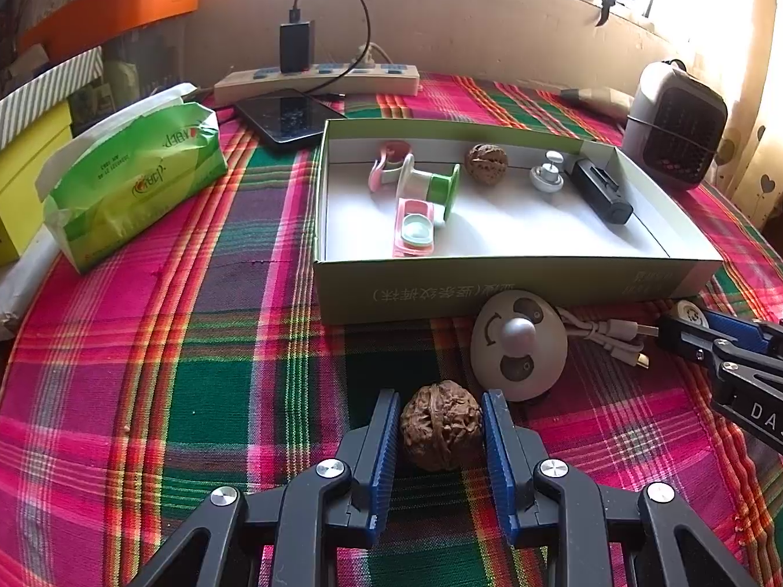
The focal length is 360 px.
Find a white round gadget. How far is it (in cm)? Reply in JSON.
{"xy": [519, 335], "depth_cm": 13.0}
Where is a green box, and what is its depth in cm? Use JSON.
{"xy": [509, 235], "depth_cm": 20.5}
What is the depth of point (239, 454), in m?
0.106
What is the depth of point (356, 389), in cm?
13.1
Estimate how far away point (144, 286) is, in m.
0.142
